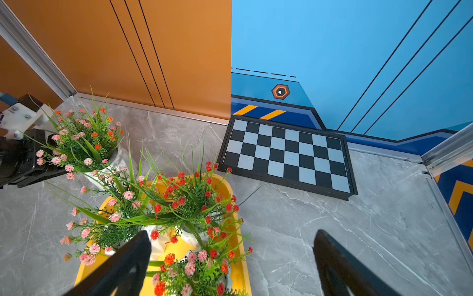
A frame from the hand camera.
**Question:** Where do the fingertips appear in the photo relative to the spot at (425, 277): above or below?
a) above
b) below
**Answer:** a) above

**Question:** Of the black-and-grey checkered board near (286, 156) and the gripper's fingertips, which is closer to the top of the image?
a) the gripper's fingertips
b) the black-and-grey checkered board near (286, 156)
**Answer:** b) the black-and-grey checkered board near (286, 156)

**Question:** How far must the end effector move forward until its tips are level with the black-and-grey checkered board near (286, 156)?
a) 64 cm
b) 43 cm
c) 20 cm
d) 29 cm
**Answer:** d) 29 cm

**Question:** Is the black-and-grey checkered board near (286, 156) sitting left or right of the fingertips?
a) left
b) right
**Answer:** b) right

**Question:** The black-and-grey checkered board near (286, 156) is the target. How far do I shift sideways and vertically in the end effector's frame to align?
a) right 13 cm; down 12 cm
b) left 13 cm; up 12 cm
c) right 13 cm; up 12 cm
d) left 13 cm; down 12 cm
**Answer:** a) right 13 cm; down 12 cm

